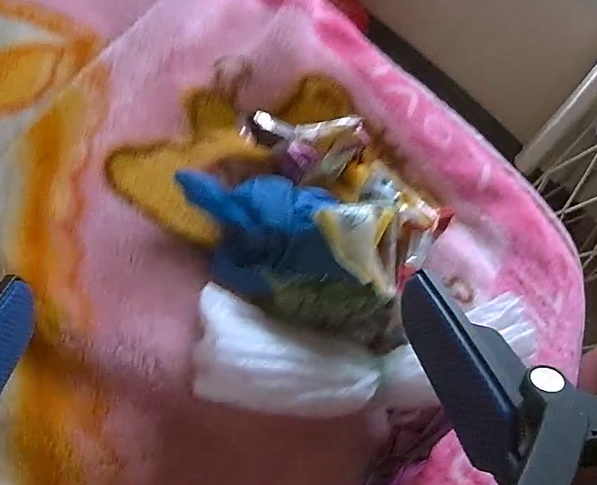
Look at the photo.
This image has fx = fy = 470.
[request] Give me the depth of the point at [21, 124]. In inches, please. Round it.
[reply] 8 inches
[request] What depth would a depth sensor at the camera report for the point at [531, 91]? In inches, please. Round it.
[reply] 54 inches
[request] What is the depth value of the point at [50, 484]? In inches, please. Round it.
[reply] 5 inches
[request] How far away from the viewer does the point at [491, 174] sit? In inches, please. Round it.
[reply] 15 inches
[request] Depth of the point at [464, 136] from the viewer? In inches, please. Round it.
[reply] 16 inches
[request] Looking at this photo, what's the depth of the point at [182, 290]? In inches, please. Round it.
[reply] 8 inches
